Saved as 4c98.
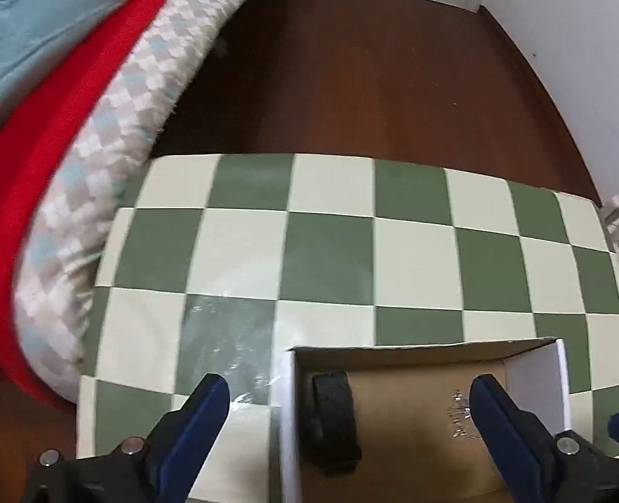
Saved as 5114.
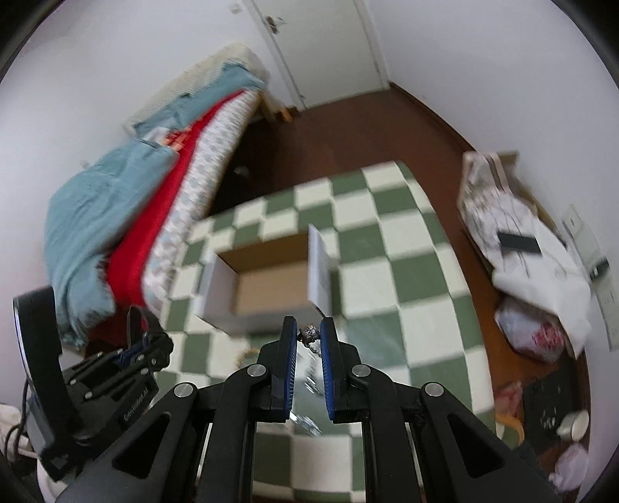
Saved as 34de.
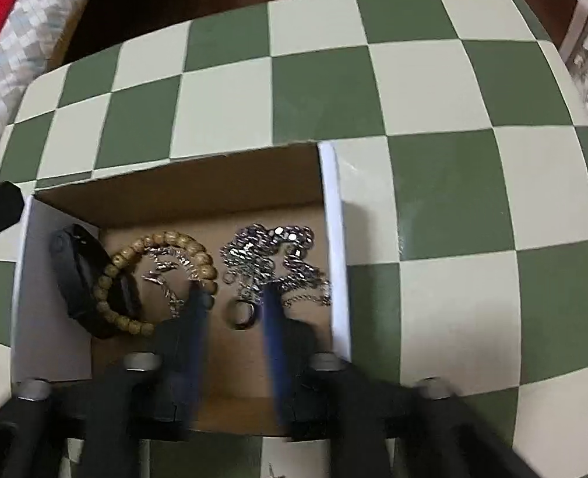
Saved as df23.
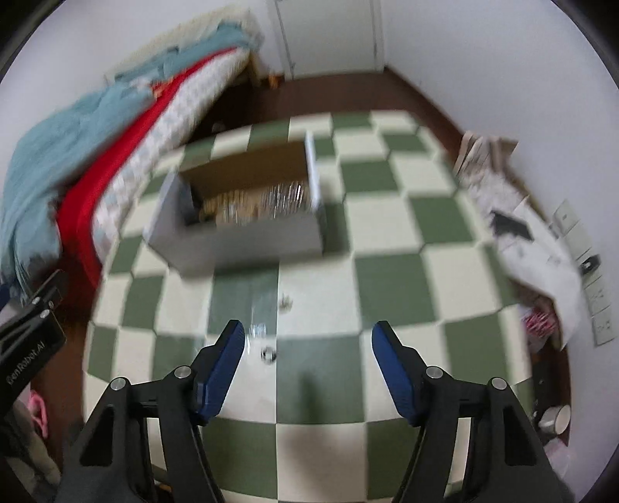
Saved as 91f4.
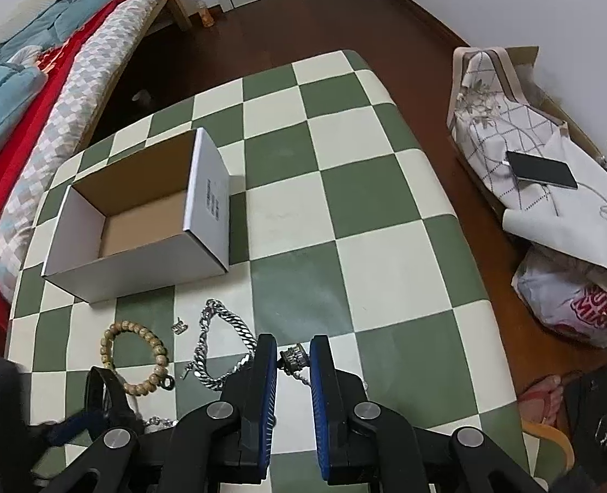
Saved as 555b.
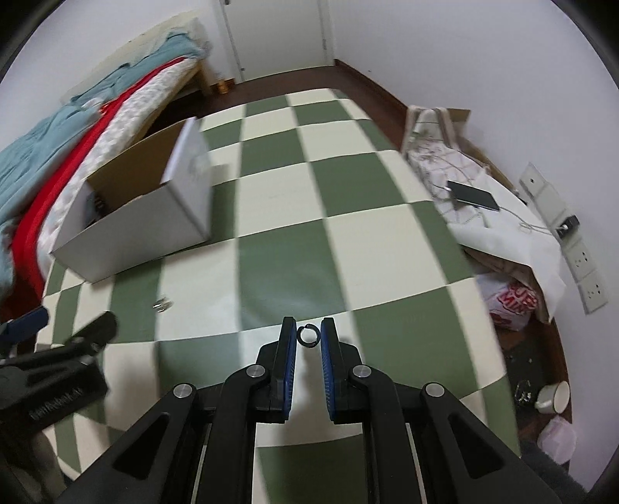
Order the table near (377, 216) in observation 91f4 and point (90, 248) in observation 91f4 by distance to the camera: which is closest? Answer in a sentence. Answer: When the table near (377, 216) in observation 91f4 and point (90, 248) in observation 91f4 are compared by distance to the camera, the closer is the table near (377, 216) in observation 91f4.
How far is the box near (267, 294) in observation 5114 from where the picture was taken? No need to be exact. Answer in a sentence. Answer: The z-distance from the camera to the box near (267, 294) in observation 5114 is 15 inches.
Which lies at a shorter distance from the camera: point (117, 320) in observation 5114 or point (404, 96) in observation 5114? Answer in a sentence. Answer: Looking at point (117, 320) in observation 5114 and point (404, 96) in observation 5114, the camera sits closer to point (117, 320) in observation 5114.
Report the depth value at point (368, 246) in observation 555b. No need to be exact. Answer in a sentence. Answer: The estimated depth of point (368, 246) in observation 555b from the camera is 7 inches.
